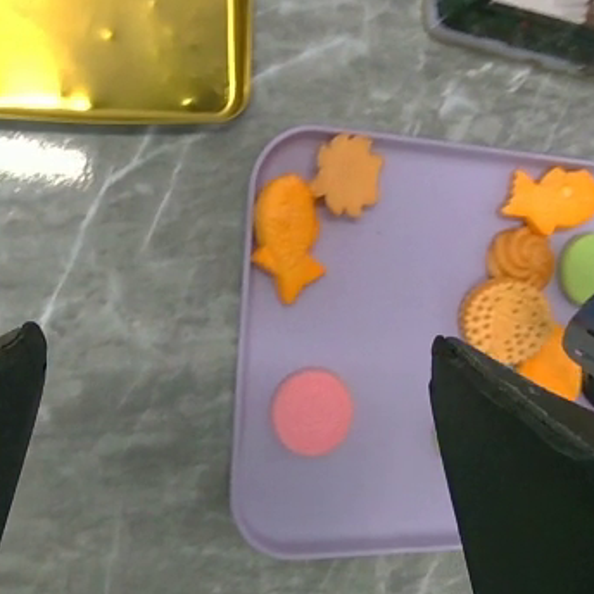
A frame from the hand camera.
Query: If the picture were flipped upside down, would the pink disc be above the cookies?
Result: yes
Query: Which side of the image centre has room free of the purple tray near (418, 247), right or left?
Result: left
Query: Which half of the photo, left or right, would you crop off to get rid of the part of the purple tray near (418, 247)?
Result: right
